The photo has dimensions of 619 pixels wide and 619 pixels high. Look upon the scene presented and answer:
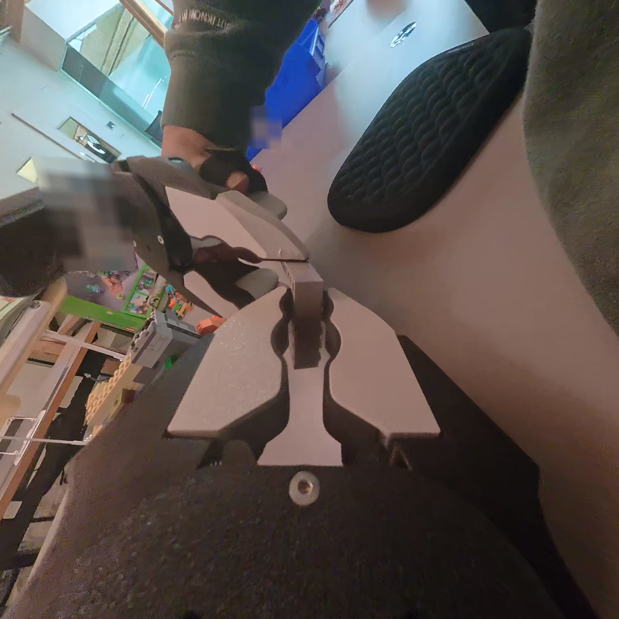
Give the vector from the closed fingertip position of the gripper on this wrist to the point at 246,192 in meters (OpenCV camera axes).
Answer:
(-0.038, -0.064, 0.018)

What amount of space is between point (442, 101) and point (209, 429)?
0.910 feet

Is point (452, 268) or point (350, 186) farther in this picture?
point (350, 186)

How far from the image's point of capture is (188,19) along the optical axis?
0.603 ft

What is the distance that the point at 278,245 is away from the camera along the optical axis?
0.134m

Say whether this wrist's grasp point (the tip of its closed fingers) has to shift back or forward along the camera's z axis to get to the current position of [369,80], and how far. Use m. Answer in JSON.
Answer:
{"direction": "forward", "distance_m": 0.216}

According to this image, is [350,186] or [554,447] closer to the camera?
[554,447]

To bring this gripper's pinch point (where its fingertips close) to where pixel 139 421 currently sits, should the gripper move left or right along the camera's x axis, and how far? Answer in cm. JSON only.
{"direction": "left", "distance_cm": 4.0}

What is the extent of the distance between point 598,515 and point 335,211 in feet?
0.817

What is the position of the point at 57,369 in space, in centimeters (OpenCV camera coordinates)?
(-151.3, 36.0, 156.2)

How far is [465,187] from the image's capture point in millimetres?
185

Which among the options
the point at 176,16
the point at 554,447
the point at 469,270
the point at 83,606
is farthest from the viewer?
the point at 176,16

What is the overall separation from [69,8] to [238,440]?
727.8 centimetres

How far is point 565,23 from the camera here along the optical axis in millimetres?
103

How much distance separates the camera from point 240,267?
0.693 ft

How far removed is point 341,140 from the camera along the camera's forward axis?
34.2 cm

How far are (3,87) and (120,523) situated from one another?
659.9cm

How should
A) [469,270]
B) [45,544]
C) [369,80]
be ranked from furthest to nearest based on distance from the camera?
[45,544] → [369,80] → [469,270]

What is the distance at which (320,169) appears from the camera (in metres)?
0.346

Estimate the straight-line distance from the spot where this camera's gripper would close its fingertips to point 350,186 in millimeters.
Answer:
155

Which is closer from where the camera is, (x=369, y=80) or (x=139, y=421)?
(x=139, y=421)

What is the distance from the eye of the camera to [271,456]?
19.8cm

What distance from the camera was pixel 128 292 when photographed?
555mm

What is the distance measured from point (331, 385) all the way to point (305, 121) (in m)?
0.527

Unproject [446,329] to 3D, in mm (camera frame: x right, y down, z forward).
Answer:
(81, 12, 154)

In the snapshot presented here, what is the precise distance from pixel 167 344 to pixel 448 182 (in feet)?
0.829

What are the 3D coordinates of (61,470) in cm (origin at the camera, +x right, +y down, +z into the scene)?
(-129.4, 84.0, 135.7)
